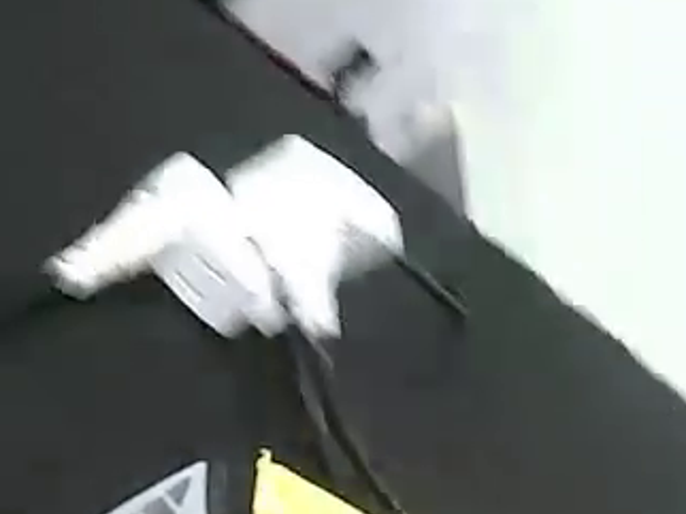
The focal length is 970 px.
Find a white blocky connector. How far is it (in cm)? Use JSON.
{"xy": [254, 248], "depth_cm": 30.1}
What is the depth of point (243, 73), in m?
0.42
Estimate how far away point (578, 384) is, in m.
0.48
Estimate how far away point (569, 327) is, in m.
0.51
